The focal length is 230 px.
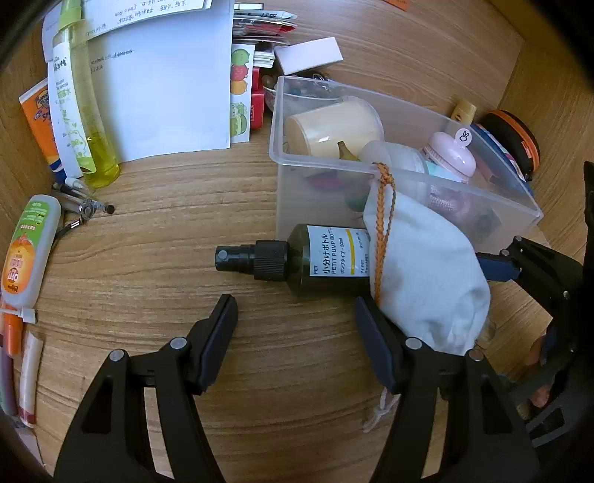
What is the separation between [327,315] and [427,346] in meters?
0.068

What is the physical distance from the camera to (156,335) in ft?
0.343

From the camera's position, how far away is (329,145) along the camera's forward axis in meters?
0.156

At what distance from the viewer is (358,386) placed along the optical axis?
105 mm

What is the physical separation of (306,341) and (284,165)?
9.2cm

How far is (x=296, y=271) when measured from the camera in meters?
0.110

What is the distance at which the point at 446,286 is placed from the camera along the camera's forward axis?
82mm

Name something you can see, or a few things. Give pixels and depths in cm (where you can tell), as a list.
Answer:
- orange-labelled white tube (27, 247)
- dark green pump bottle (307, 258): 10.6 cm
- white drawstring pouch (426, 271): 8.8 cm
- wood-grain desk (167, 268): 13.1 cm
- white paper sheet (163, 89): 14.8 cm

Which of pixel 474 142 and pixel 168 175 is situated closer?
pixel 168 175

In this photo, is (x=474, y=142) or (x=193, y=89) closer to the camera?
(x=193, y=89)

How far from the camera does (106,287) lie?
0.369ft

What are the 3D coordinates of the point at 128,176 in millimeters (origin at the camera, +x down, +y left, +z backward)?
(-64, 169, -177)

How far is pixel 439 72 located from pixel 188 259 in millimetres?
464

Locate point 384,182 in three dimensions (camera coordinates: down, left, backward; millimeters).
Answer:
(-26, -40, -97)

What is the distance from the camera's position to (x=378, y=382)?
0.107 metres

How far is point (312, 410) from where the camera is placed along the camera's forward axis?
95mm

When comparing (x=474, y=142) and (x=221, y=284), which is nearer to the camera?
(x=221, y=284)

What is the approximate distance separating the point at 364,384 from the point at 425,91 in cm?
44.1
